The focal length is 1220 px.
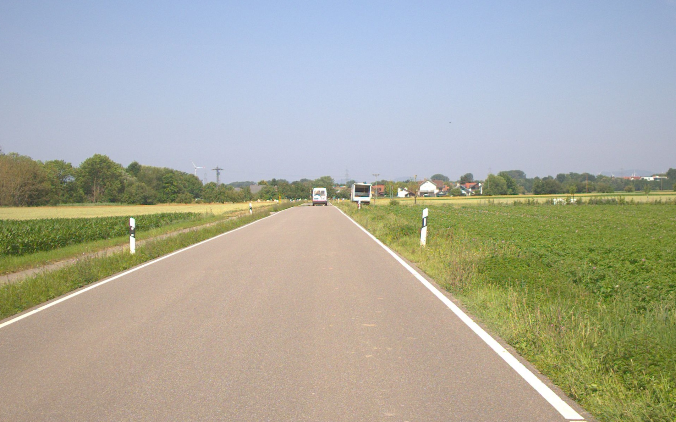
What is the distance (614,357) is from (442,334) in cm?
350

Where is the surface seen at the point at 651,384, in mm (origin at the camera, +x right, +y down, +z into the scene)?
(2157, 1189, 8363)

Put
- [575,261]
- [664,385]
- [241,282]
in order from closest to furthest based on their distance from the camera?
[664,385]
[241,282]
[575,261]

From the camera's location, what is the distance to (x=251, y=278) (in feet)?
68.3

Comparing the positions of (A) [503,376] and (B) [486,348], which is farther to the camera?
(B) [486,348]

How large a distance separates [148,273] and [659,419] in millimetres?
16800

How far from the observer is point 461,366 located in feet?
34.1

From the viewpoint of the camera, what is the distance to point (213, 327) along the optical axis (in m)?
13.5

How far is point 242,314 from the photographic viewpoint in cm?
1470

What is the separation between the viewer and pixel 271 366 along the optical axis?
34.1ft

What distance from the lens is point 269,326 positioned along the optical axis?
13256mm

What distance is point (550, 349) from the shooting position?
10926 millimetres

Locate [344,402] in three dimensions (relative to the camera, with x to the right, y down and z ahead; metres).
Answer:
(0.05, 1.37, 8.74)

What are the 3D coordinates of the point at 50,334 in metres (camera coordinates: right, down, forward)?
(-3.18, 1.36, 13.45)

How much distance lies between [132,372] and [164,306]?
5832 millimetres

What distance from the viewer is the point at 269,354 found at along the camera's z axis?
11.1 meters

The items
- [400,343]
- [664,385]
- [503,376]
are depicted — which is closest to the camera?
[664,385]

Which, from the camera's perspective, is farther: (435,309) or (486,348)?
(435,309)

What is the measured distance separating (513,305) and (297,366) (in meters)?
4.56

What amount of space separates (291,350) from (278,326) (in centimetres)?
179

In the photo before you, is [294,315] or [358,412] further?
[294,315]

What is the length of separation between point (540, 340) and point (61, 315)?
6.89m

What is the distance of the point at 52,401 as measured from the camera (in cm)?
901
